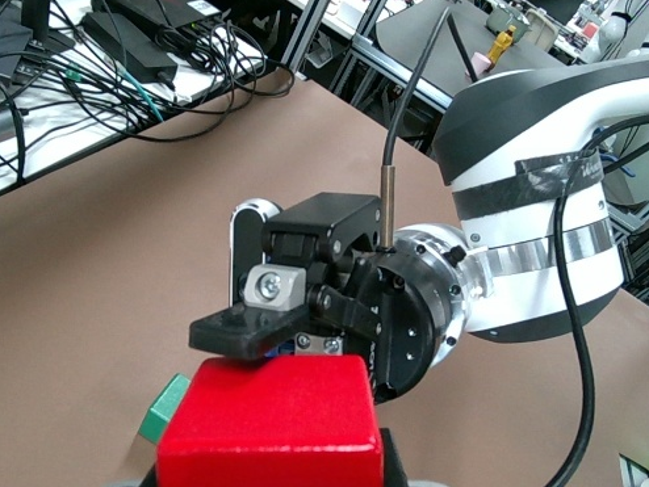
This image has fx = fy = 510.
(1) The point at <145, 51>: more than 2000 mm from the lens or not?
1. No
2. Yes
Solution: 1
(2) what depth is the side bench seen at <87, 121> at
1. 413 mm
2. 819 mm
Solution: 2
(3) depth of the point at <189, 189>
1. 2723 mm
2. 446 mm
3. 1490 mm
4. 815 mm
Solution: 4
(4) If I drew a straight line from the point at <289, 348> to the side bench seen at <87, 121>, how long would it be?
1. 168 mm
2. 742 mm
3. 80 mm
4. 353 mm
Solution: 2
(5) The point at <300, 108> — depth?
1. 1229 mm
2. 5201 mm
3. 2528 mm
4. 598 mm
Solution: 1
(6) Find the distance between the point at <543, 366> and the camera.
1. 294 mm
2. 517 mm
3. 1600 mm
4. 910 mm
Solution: 4
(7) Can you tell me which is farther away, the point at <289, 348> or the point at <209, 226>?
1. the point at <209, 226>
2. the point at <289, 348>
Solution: 1
